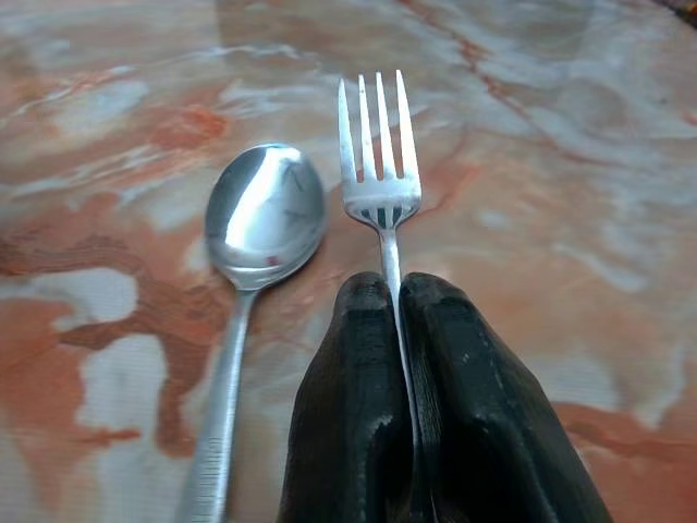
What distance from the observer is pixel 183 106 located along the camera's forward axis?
0.763 feet

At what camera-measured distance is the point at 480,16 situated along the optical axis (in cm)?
36.6

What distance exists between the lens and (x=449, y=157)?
0.668 feet

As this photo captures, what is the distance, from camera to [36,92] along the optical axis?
23.9 centimetres

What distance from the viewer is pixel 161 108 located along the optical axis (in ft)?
0.75

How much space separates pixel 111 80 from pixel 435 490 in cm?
27.3

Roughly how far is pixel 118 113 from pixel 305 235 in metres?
0.15

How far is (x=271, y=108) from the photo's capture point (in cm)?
23.3

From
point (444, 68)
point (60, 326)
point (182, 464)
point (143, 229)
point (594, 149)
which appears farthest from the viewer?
point (444, 68)

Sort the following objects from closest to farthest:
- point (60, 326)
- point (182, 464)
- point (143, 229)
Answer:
point (182, 464)
point (60, 326)
point (143, 229)

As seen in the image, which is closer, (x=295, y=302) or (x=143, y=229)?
(x=295, y=302)

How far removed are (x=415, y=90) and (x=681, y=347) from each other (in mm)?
183

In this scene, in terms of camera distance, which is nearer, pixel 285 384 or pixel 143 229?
pixel 285 384

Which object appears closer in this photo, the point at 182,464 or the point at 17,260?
the point at 182,464

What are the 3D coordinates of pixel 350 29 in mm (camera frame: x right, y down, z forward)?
(2, -170, 328)

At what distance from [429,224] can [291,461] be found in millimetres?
120

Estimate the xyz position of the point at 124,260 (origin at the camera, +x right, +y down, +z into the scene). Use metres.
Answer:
(-0.076, 0.001, 0.151)

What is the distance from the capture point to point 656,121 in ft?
0.79

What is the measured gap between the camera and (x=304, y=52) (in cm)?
29.3

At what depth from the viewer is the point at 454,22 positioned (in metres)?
0.35

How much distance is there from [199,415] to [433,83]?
0.23 meters

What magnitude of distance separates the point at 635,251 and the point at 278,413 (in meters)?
0.14

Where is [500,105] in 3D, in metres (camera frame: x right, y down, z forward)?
(0.085, -0.085, 0.246)
